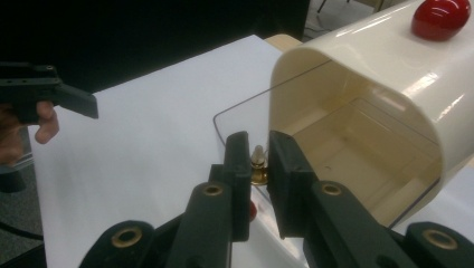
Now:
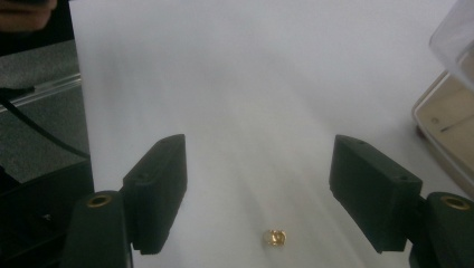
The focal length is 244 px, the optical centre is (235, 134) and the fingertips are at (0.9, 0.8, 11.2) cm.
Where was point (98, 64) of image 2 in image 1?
[52, 169]
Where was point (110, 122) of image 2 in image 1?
[61, 216]
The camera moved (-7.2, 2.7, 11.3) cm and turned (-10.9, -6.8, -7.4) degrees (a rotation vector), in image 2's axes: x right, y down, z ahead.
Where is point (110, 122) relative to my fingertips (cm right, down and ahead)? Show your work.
Match in image 1: (61, 216)
Lens distortion: small, but the point shifts too little to triangulate reliably
Estimated depth: about 22.4 cm
Right of the camera: about -11.7 cm
Down from the camera: about -1.2 cm
From the fingertips = (right, down, depth) - fingertips = (-11.7, -1.2, 22.4) - (0.9, 0.8, 11.2) = (-12.6, -2.0, 11.2) cm
Would closing now pinch that exact spot? no
